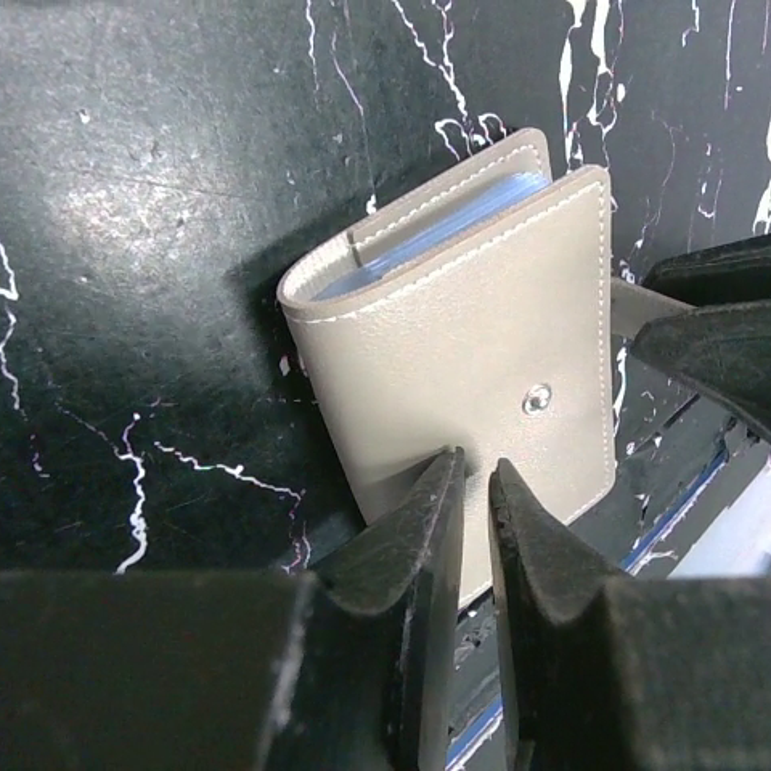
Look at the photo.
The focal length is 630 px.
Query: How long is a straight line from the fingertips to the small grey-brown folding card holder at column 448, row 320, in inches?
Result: 1.7
